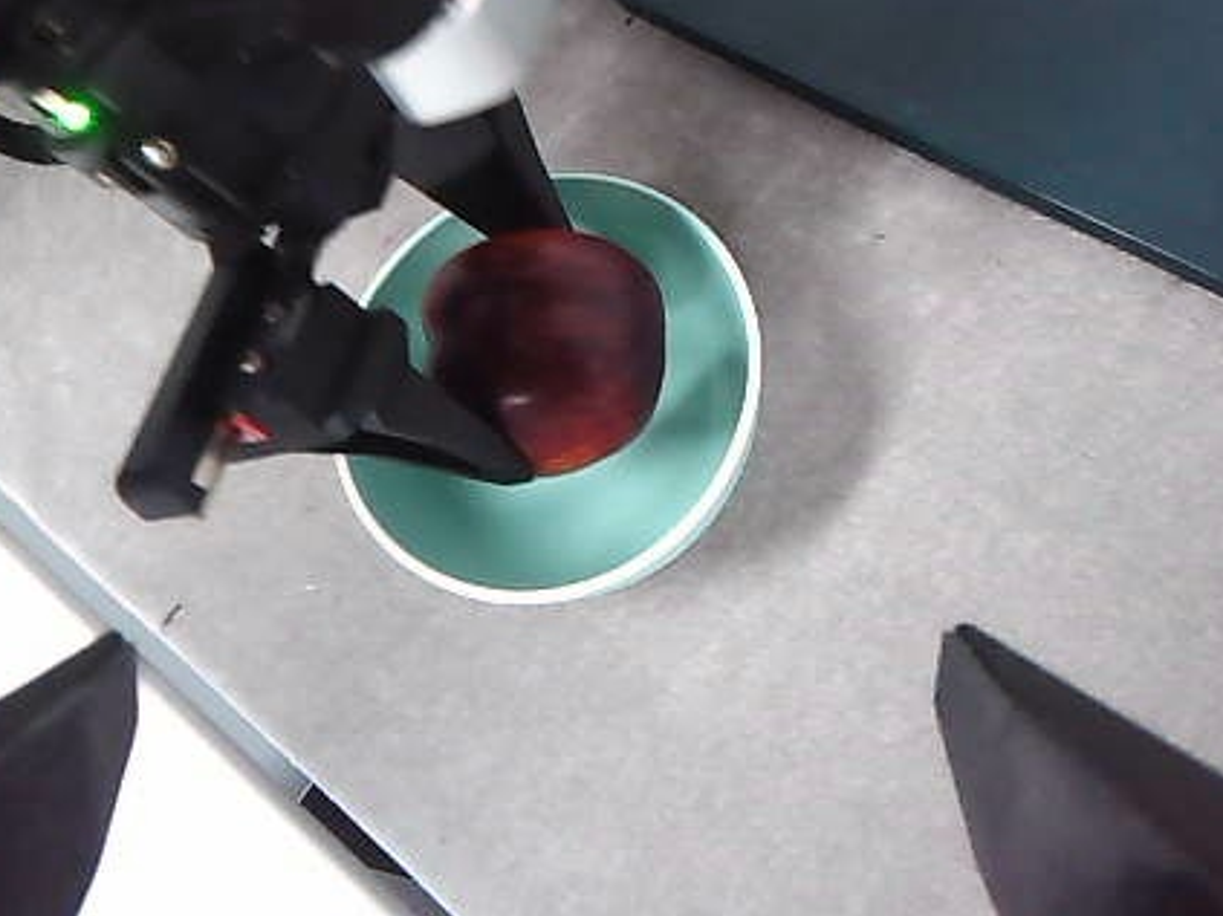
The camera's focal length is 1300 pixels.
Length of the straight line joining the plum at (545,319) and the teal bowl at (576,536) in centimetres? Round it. 9 centimeters
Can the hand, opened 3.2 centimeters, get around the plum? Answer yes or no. no
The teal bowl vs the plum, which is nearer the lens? the plum
